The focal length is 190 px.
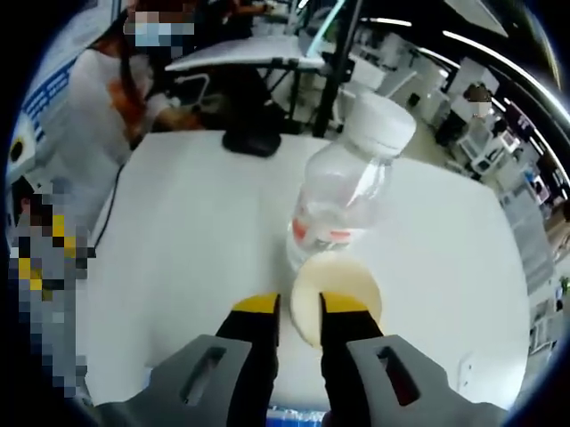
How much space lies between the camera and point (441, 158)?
2.053 meters

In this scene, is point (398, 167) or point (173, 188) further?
point (398, 167)

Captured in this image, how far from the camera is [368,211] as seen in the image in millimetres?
105

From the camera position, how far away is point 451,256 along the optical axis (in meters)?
0.239

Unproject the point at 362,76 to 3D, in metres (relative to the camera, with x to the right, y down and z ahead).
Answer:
(0.572, -1.096, 1.201)

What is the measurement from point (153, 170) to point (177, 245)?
15.0 centimetres

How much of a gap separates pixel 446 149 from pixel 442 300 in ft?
11.267

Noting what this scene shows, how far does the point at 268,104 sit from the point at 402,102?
3.118 meters

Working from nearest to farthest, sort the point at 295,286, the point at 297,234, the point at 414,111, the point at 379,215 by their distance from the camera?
1. the point at 295,286
2. the point at 297,234
3. the point at 379,215
4. the point at 414,111

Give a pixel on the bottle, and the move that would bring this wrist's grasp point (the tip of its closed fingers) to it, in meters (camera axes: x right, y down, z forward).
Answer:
(343, 191), offset (0.016, -0.065, -0.028)

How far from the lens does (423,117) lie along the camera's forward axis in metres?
2.771

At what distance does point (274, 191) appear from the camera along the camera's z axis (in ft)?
0.834

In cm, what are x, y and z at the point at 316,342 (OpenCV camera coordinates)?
(1.4, 8.2, 9.3)

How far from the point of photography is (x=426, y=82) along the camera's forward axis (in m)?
2.391

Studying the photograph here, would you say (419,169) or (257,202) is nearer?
(257,202)

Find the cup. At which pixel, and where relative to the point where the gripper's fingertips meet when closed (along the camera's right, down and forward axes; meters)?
(338,276), offset (0.020, -0.009, -0.007)

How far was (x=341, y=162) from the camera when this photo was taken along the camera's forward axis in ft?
0.322

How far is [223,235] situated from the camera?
0.681 feet

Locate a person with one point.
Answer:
(98, 89)

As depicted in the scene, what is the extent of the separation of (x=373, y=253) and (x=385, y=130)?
19.0 centimetres
